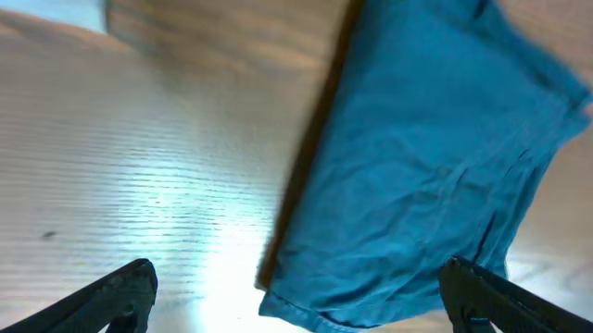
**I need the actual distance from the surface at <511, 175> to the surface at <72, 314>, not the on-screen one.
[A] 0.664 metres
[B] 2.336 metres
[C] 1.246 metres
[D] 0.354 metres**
D

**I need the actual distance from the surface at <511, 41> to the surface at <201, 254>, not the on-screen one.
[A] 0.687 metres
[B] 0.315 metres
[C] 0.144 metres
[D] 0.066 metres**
B

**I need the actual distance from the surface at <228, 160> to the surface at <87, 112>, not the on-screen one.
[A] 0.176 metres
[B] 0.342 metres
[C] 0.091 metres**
C

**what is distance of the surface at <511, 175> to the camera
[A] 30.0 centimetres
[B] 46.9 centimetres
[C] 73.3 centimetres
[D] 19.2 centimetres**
A

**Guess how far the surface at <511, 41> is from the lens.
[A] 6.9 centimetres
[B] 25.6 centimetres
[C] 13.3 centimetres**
B

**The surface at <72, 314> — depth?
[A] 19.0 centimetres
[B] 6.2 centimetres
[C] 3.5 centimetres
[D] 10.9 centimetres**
B

